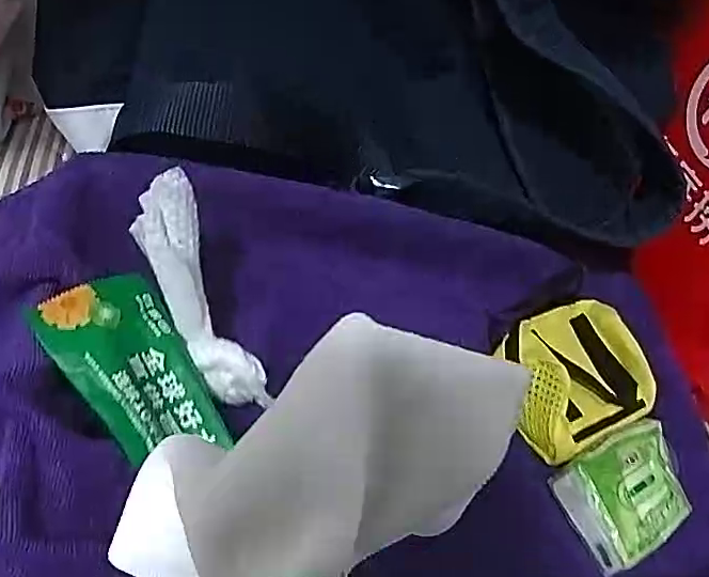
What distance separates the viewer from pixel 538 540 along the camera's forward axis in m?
0.265

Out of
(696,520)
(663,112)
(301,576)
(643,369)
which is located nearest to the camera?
(301,576)

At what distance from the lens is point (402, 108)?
371 mm

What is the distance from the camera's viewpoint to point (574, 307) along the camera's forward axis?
13.99 inches

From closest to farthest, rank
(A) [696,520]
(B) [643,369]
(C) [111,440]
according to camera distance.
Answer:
(C) [111,440] < (A) [696,520] < (B) [643,369]

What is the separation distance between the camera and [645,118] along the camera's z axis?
30.1 cm

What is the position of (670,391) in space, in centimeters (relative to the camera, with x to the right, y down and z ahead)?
(18.1, 5.1, 34.0)

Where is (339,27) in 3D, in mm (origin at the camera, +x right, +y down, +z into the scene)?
(-5, -147, 347)

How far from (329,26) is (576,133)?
0.152 metres

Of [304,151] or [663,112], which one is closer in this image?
[304,151]

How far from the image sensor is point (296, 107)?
12.18 inches

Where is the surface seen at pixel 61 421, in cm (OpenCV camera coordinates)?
(-9.2, 4.0, 18.8)

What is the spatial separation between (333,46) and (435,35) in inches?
2.43

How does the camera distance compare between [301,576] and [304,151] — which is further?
[304,151]

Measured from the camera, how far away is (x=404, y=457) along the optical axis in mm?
109

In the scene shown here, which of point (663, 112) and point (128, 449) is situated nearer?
point (128, 449)

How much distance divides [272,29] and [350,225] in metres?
0.116

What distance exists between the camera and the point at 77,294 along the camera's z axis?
22.0 centimetres

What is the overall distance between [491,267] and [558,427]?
0.102 meters

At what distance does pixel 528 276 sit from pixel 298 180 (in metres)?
0.138

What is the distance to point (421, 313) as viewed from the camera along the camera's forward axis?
33.0 centimetres

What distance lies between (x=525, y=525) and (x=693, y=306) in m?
0.193

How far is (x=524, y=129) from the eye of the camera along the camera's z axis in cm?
37.3
